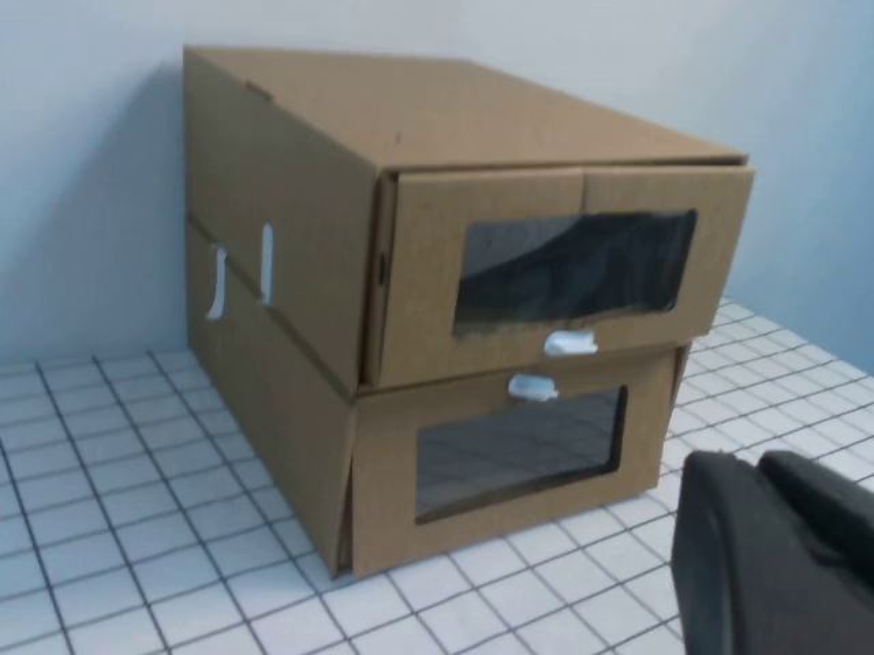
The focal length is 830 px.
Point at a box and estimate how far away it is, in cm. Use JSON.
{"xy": [441, 219], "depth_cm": 40.6}
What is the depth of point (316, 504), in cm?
48.2
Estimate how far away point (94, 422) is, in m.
0.593
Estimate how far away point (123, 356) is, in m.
0.684
